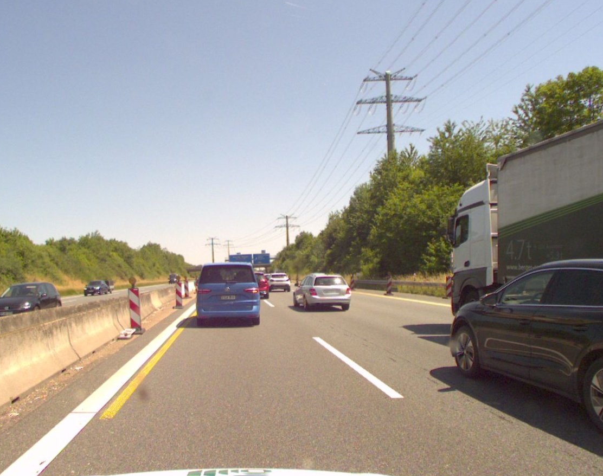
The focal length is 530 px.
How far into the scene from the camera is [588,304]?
5571 mm

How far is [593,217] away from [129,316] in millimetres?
10115

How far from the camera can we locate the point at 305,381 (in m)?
7.32

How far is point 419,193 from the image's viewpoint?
161ft

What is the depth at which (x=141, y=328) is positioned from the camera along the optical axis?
13.4m

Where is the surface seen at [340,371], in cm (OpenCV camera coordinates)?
(54, 202, 809)

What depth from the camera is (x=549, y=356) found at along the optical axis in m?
5.91

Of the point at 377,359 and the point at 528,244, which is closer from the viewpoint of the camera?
the point at 377,359

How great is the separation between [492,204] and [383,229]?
1517 inches

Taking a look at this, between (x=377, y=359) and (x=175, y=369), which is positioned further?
(x=377, y=359)

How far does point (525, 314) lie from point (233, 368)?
13.8 ft

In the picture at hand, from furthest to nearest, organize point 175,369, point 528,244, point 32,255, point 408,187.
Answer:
1. point 32,255
2. point 408,187
3. point 528,244
4. point 175,369

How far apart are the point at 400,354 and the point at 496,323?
10.4ft

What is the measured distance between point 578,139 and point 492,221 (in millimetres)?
3276

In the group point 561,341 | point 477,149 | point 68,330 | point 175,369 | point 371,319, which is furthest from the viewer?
point 477,149

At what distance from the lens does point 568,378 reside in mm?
5643

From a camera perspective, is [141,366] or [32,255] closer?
[141,366]

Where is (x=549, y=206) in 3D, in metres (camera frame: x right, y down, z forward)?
(4.62, -0.55, 11.04)

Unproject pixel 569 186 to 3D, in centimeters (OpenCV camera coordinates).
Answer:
(471, -88, 1045)

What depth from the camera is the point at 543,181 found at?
36.8ft

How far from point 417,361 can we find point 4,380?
20.6 ft

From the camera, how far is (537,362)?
6.09m

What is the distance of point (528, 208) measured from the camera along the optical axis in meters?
11.7
